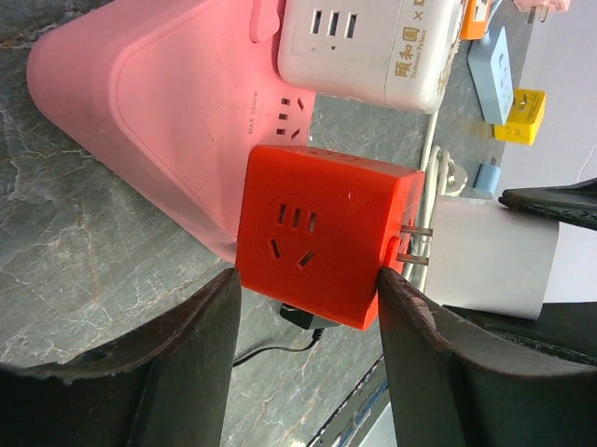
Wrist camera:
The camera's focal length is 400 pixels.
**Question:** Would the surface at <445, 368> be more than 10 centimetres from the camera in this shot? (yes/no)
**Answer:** no

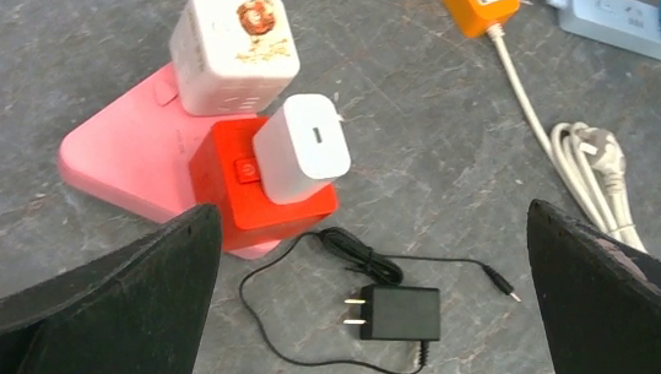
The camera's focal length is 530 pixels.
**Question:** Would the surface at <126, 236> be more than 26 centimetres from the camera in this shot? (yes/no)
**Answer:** yes

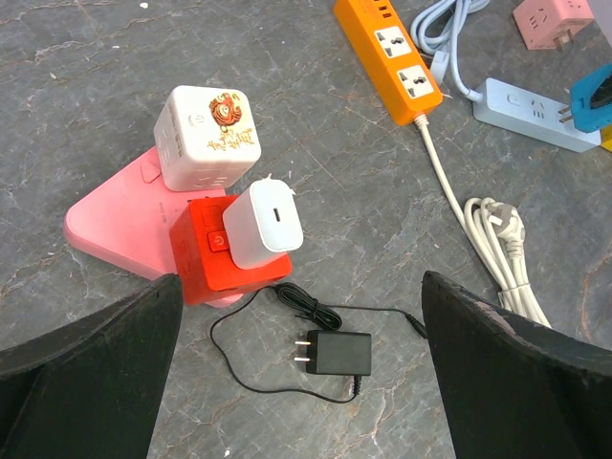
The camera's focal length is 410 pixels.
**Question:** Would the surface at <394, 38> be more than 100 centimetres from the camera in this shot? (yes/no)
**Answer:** no

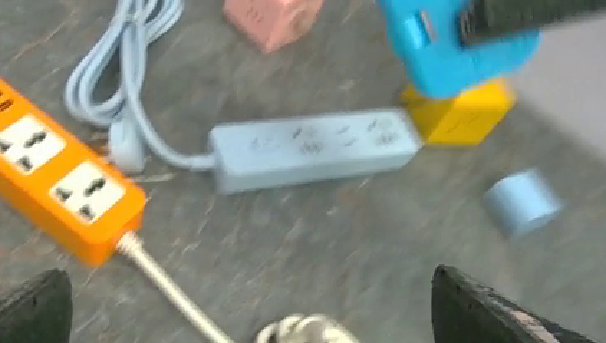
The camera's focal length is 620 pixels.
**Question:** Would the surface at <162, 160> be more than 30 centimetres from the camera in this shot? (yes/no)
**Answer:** yes

